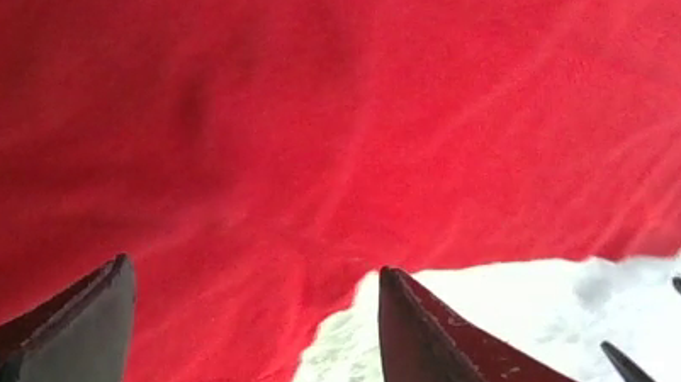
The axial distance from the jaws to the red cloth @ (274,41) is 7.5 cm.
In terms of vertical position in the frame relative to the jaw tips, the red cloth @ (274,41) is further up.
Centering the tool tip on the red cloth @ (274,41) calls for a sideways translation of 0.3 cm to the right.
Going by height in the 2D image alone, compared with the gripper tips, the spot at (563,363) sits lower.
